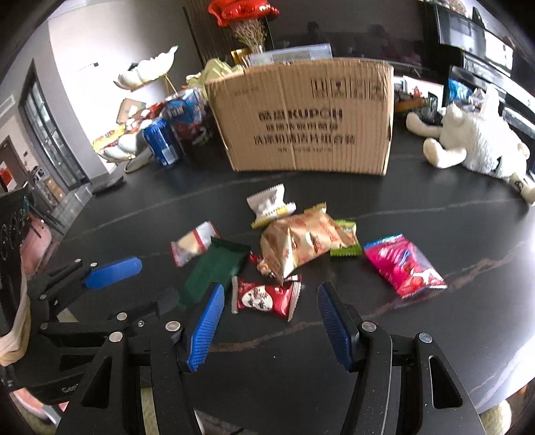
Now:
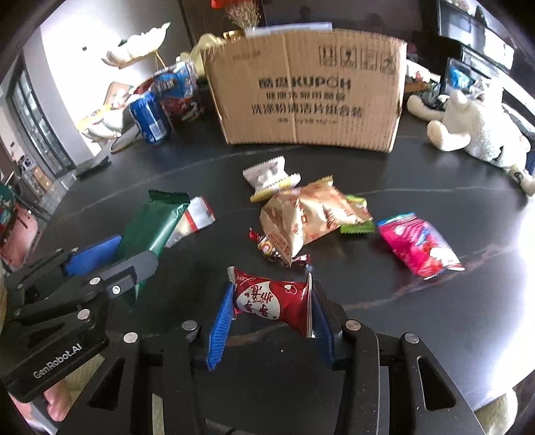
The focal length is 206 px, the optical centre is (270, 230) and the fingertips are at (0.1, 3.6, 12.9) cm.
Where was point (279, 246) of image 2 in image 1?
[274, 268]
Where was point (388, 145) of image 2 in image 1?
[381, 168]
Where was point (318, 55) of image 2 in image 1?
[311, 88]
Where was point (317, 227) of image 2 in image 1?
[306, 252]
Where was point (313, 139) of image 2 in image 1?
[311, 166]
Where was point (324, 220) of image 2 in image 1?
[311, 245]
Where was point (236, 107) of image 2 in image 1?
[240, 138]
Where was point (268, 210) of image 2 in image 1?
[266, 235]
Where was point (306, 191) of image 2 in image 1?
[298, 219]
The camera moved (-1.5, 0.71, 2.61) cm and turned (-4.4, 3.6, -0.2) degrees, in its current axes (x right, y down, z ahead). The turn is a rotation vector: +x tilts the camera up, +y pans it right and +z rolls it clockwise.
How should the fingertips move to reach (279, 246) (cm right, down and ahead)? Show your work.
Match in image 1: (274, 268)
Lens distortion: small
Without the rotation = (274, 268) rotated by (4.4, -3.6, 0.2) degrees = (261, 252)
Shift in x = 261 - 279 = -18 px
Pixels from centre = 261 - 270 = -9 px
Depth = (focal length · move right - pixels from centre · move ahead) / shift = (206 · (-1.5) - (-9) · 2.61) / (-18) = (-309 - (-23.49)) / (-18) = -285.51 / (-18) = 15.9 cm
Right of the camera = (x - centre x) · depth / focal length = (279 - 270) · 15.9 / 206 = 0.7 cm
Down from the camera = (y - centre y) · depth / focal length = (246 - 230) · 15.9 / 206 = 1.2 cm
From the fingertips = (right, down, depth) - fingertips = (0.7, 1.2, 15.9) - (0.1, 3.6, 12.9) = (0.6, -2.4, 3.0) cm
If I closed now, would that point be between the fingertips? no
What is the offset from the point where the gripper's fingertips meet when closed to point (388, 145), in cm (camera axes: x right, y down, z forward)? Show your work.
Match in image 1: (381, 168)
Lens distortion: too large to triangulate
Depth ≈ 21.6 cm
Right of the camera ≈ 15.0 cm
Down from the camera ≈ -10.8 cm
From the fingertips = (right, down, depth) - fingertips = (15.0, -10.8, 21.6) - (0.1, 3.6, 12.9) = (14.9, -14.4, 8.7) cm
If I closed now, would that point be between the fingertips? no
